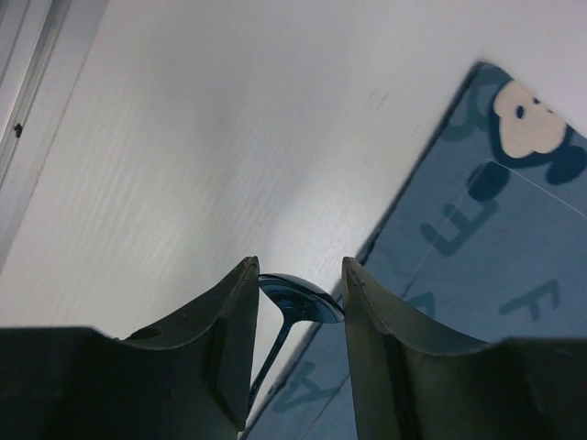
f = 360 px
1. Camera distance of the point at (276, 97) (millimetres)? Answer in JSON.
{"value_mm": 225}
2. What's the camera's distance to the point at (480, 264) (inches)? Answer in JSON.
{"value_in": 11.6}
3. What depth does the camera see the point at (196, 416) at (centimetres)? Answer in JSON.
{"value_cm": 6.6}
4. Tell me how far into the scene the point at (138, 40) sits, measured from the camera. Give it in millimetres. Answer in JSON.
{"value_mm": 201}
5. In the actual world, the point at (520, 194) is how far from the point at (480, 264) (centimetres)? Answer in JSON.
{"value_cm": 6.4}
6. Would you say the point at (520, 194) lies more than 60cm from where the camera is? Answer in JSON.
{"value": false}
